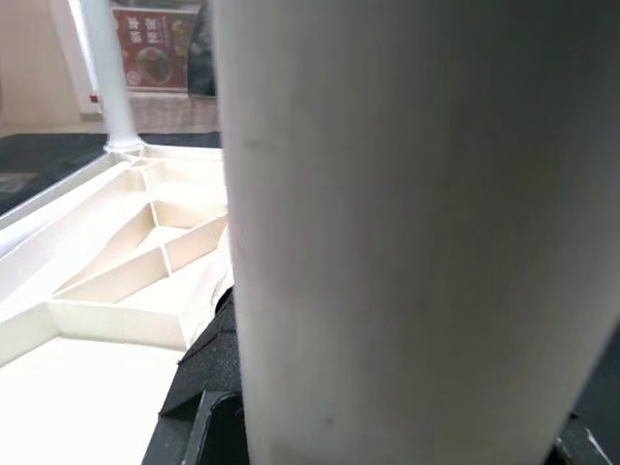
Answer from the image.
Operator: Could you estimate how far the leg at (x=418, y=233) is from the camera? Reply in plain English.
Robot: Close to 4.8 cm.
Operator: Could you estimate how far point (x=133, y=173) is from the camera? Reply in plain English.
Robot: Close to 44.5 cm.
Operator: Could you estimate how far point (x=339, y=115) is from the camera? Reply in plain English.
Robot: Close to 4.6 cm.
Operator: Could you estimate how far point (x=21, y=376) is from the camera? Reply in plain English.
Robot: Close to 24.6 cm.
